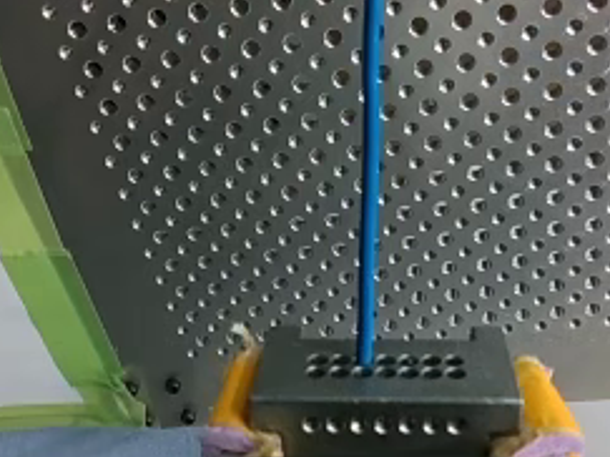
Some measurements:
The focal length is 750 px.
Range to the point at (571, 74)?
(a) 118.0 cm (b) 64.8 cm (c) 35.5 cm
(c) 35.5 cm
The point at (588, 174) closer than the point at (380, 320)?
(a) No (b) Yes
(b) Yes
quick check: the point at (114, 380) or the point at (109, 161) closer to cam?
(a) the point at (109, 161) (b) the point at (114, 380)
(a) the point at (109, 161)
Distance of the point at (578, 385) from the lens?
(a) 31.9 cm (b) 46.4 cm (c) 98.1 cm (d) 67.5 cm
(b) 46.4 cm
